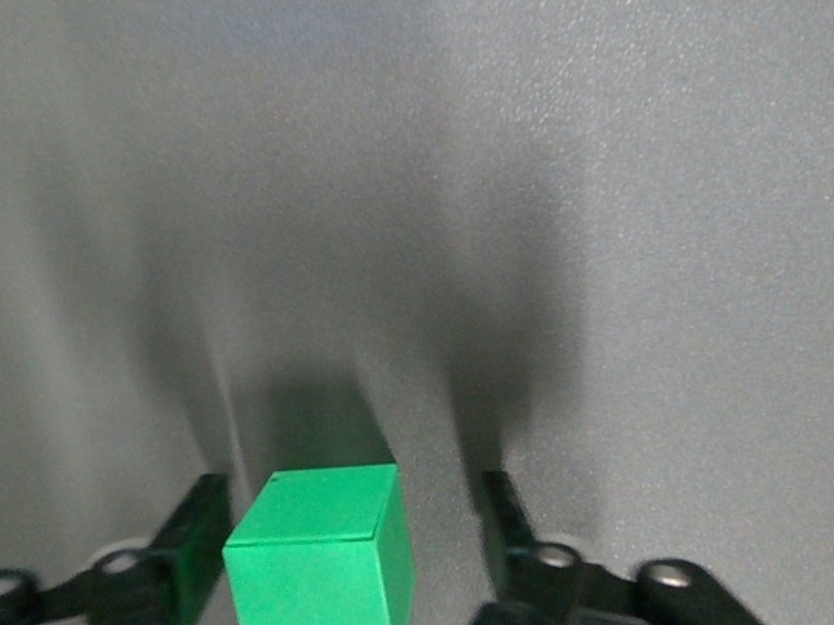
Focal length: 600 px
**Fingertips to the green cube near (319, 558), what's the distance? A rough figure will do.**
5 cm

